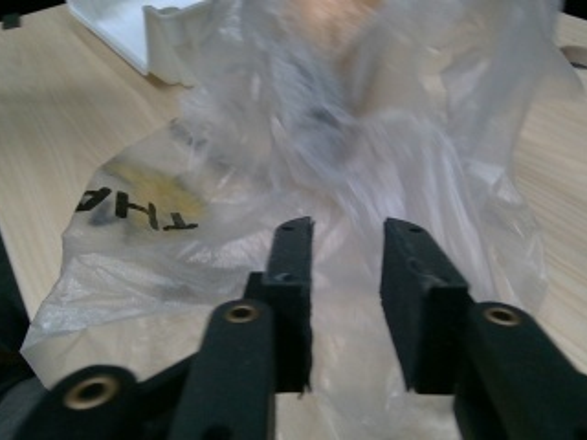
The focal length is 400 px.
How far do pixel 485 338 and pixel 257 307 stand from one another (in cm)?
3.8

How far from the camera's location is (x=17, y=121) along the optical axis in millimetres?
384

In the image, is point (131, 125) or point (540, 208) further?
point (131, 125)

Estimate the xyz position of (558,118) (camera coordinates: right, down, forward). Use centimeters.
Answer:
(22.5, -8.7, 32.8)

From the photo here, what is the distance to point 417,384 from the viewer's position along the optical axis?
3.05 inches

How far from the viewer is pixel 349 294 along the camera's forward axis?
228mm

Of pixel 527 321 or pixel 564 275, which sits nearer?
pixel 527 321

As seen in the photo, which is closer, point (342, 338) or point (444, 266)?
point (444, 266)

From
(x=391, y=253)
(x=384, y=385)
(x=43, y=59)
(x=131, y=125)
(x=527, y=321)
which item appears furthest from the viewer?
(x=43, y=59)

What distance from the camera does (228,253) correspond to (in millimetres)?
250

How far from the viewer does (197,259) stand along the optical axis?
24.8 centimetres

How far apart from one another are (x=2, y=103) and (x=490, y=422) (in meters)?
0.498

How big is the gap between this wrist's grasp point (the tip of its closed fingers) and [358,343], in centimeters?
11.6

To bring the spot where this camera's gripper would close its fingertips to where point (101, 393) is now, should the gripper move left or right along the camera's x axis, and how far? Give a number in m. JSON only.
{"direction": "left", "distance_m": 0.040}

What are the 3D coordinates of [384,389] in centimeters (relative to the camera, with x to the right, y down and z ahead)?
(4.4, 8.3, 19.3)

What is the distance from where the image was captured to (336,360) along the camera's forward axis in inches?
8.10

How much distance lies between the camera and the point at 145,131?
14.05 inches

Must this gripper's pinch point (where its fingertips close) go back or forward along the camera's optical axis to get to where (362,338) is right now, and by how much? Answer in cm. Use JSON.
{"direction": "forward", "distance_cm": 10.0}

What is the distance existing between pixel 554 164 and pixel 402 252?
0.903 feet

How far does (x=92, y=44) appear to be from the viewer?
1.581ft

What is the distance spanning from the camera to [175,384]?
0.210 feet

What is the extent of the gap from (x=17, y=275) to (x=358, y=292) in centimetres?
22.0

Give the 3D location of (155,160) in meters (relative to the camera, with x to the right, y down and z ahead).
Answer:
(-0.101, -0.044, 0.294)

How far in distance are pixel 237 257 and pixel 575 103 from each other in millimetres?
324

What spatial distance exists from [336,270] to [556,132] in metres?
0.230

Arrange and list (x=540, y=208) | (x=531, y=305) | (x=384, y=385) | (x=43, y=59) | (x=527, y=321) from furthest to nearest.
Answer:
(x=43, y=59) → (x=540, y=208) → (x=531, y=305) → (x=384, y=385) → (x=527, y=321)

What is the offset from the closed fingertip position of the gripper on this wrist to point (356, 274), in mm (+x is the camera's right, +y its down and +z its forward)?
(24, 25, 121)
